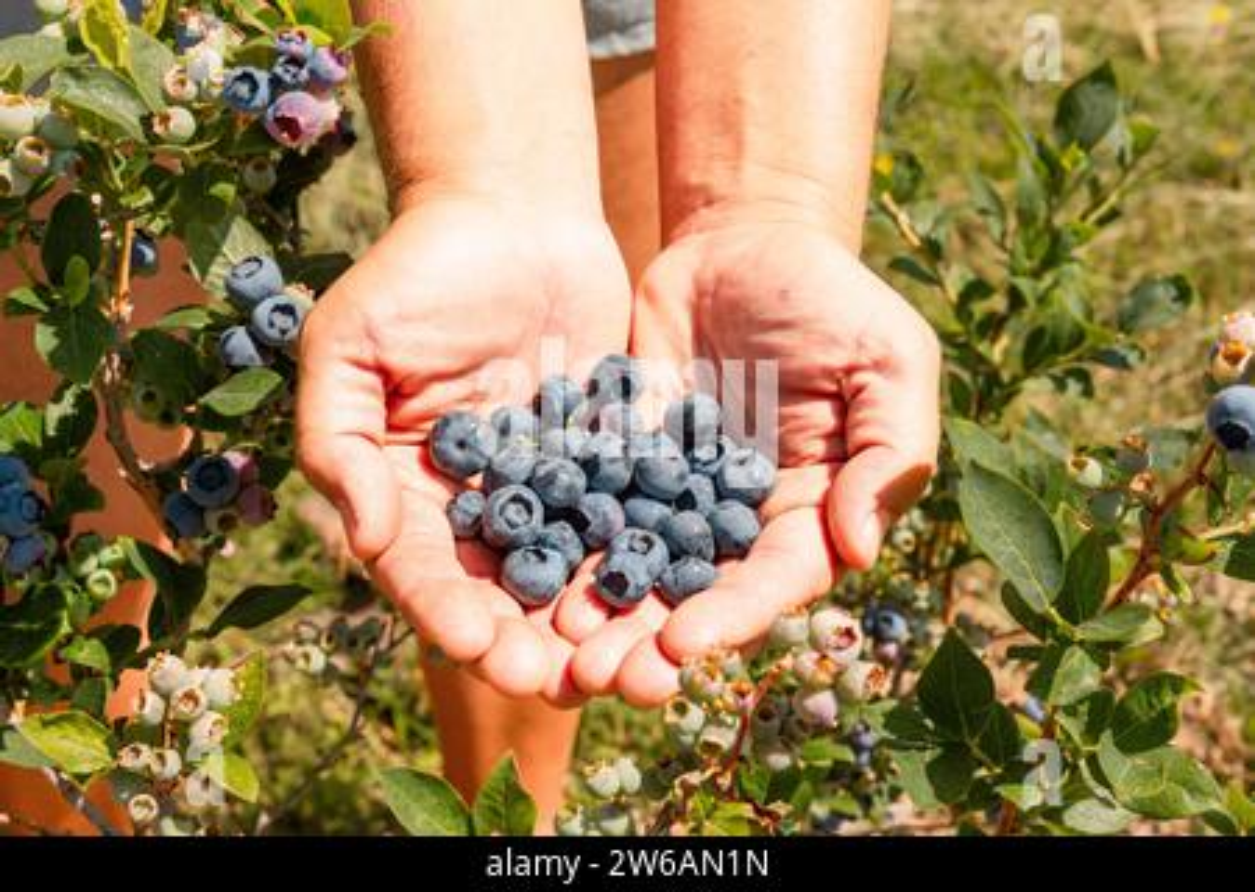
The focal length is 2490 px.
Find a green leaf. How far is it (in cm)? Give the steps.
Position in the image: (1013, 533)
Endpoints: (971, 466), (1052, 600)
Apparent size = sqrt((1052 - 971)**2 + (600 - 466)**2) = 157 px
Real size ~ 4.0 cm
Distance = focal length * real size / apparent size = 2490 * 4.0 / 157 = 63.4 cm
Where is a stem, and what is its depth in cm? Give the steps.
Position in the image: (1158, 525)
Endpoints: (1116, 603), (1211, 444)
Apparent size = sqrt((1211 - 1116)**2 + (603 - 444)**2) = 185 px
Real size ~ 4.8 cm
Distance = focal length * real size / apparent size = 2490 * 4.8 / 185 = 64.6 cm
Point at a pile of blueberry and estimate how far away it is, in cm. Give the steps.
Position in the image: (603, 489)
Endpoints: (433, 464), (759, 503)
Apparent size = sqrt((759 - 433)**2 + (503 - 464)**2) = 328 px
Real size ~ 9.6 cm
Distance = focal length * real size / apparent size = 2490 * 9.6 / 328 = 72.9 cm
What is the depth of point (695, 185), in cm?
79.7
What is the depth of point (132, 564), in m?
0.678
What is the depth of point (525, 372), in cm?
75.7
